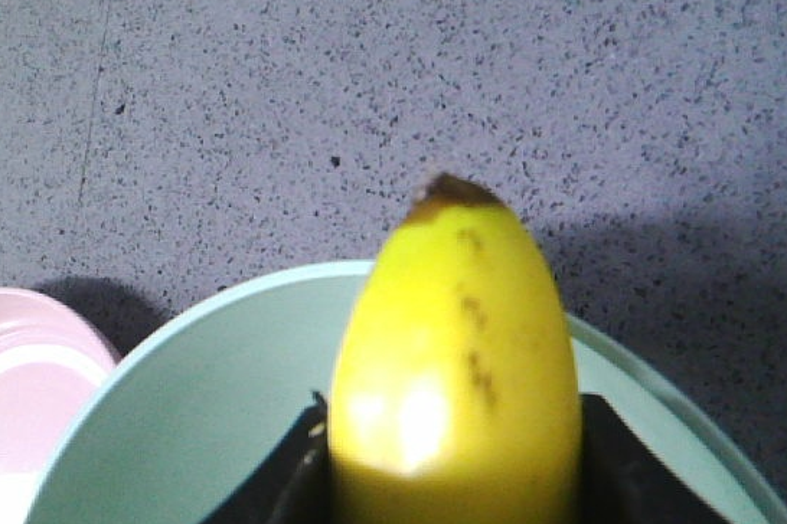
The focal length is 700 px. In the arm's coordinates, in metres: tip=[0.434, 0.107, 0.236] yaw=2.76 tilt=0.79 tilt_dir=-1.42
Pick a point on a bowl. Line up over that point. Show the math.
Bowl: pixel (195, 406)
Going straight down, the gripper lands at: (443, 452)
Gap right in the picture ≈ -0.098 m
Gap up in the picture ≈ 0.018 m
Picture right, in the arm's axes = (cos(yaw), sin(yaw)) = (cos(2.76), sin(2.76)) = (-0.928, 0.372)
Picture up, in the arm's axes = (-sin(yaw), cos(yaw)) = (-0.372, -0.928)
Move = gap right * picture right + gap up * picture up = -0.098 * (-0.928, 0.372) + 0.018 * (-0.372, -0.928) = (0.084, -0.053) m
Target = tip + move = (0.434, 0.107) + (0.084, -0.053) = (0.518, 0.054) m
Length of the move = sqrt(0.084^2 + (-0.053)^2) = 0.099 m
Lined up to begin with (within 0.02 m)? 0.099 >= 0.02, so no
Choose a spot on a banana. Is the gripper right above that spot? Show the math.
Banana: pixel (454, 406)
Going straight down, the gripper lands at: (443, 452)
Gap right in the picture ≈ 0.015 m
Gap up in the picture ≈ 0.005 m
Picture right, in the arm's axes = (cos(yaw), sin(yaw)) = (cos(2.76), sin(2.76)) = (-0.928, 0.372)
Picture up, in the arm's axes = (-sin(yaw), cos(yaw)) = (-0.372, -0.928)
Move = gap right * picture right + gap up * picture up = 0.015 * (-0.928, 0.372) + 0.005 * (-0.372, -0.928) = (-0.016, 0.001) m
Target = tip + move = (0.434, 0.107) + (-0.016, 0.001) = (0.418, 0.108) m
Length of the move = sqrt((-0.016)^2 + 0.001^2) = 0.016 m
Lined up (within 0.02 m)? 0.016 < 0.02, so yes
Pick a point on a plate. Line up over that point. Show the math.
Plate: pixel (41, 362)
Going straight down, the gripper lands at: (443, 452)
Gap right in the picture ≈ -0.248 m
Gap up in the picture ≈ 0.052 m
Picture right, in the arm's axes = (cos(yaw), sin(yaw)) = (cos(2.76), sin(2.76)) = (-0.928, 0.372)
Picture up, in the arm's axes = (-sin(yaw), cos(yaw)) = (-0.372, -0.928)
Move = gap right * picture right + gap up * picture up = -0.248 * (-0.928, 0.372) + 0.052 * (-0.372, -0.928) = (0.211, -0.141) m
Target = tip + move = (0.434, 0.107) + (0.211, -0.141) = (0.645, -0.034) m
Length of the move = sqrt(0.211^2 + (-0.141)^2) = 0.254 m
Lined up to begin with (within 0.02 m)? 0.254 >= 0.02, so no
